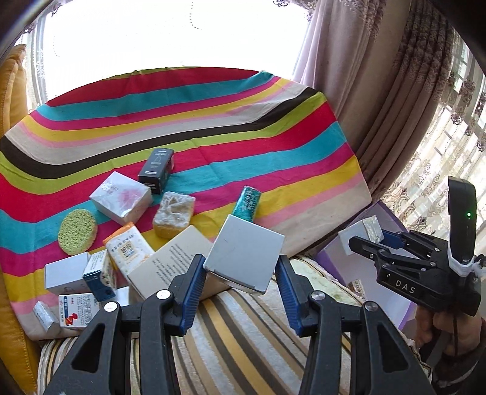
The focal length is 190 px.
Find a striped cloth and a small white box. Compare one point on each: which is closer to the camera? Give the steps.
Striped cloth: at (235, 128), depth: about 48.4 cm
Small white box: at (245, 251), depth: about 10.7 cm
Comparison: 10.7 < 48.4
Closer: small white box
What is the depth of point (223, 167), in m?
0.36
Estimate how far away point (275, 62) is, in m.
0.59
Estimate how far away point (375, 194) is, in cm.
91.1
